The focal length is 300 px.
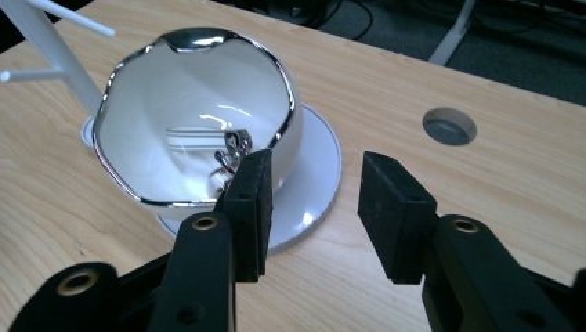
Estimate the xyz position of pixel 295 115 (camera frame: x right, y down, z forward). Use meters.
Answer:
(0.002, -0.031, 0.184)

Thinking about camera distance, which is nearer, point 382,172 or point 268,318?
point 382,172

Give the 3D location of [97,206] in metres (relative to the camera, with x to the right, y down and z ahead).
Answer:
(-0.170, 0.036, 0.260)

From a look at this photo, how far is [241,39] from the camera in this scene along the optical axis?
194mm

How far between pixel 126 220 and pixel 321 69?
0.830ft

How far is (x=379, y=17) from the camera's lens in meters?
1.583

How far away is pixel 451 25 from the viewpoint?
59.39 inches

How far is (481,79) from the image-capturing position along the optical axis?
324mm

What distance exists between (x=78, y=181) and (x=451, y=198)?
13.04 inches

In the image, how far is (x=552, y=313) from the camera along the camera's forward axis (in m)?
0.048

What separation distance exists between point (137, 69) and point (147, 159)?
0.066 m

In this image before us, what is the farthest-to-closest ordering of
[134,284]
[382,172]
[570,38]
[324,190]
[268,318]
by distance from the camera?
[570,38] > [324,190] > [268,318] > [382,172] > [134,284]

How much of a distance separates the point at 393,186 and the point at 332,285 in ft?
0.505

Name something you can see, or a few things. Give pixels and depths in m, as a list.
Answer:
- bowl (172, 89): 0.237 m

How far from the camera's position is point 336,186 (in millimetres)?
242

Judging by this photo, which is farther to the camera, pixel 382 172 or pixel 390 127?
pixel 390 127

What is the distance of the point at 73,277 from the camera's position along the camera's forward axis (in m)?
0.057

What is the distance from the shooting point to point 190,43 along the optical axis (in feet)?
0.610
